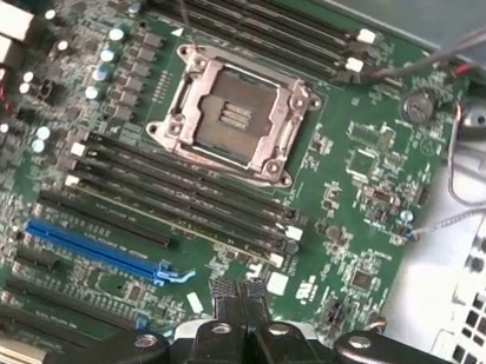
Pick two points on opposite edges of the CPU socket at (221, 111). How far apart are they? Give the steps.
True size ≈ 8.5 cm
Edges: (176, 94), (294, 139)
Size in the image = √((294 − 176)² + (139 − 94)²) = 126 px
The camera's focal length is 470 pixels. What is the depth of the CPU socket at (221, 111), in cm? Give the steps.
Distance = focal length × true size ÷ size in the image = 470 × 8.5 ÷ 126 = 31.7 cm
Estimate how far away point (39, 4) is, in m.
0.310
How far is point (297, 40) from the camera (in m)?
0.317
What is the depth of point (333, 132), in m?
0.320
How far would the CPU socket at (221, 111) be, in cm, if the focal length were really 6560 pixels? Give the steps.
Distance = focal length × true size ÷ size in the image = 6560 × 8.5 ÷ 126 = 442.5 cm
